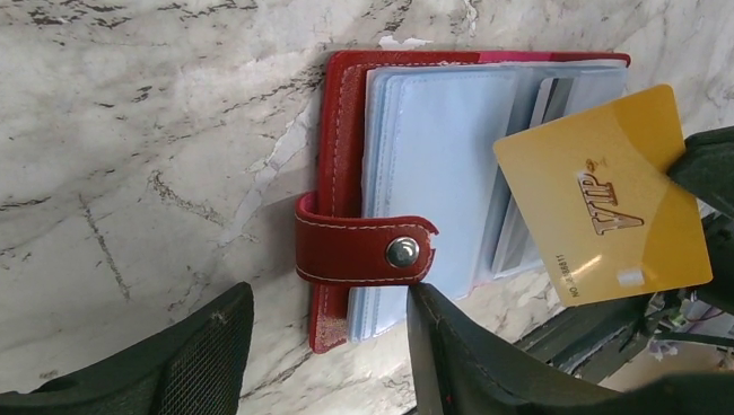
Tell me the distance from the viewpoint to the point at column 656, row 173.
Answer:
~6.3in
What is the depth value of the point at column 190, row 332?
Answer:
~3.8in
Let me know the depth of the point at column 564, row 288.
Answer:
~7.8in
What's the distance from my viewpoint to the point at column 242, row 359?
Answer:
~4.9in
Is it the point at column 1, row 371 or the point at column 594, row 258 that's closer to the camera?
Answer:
the point at column 1, row 371
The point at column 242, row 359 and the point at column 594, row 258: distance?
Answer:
~5.3in
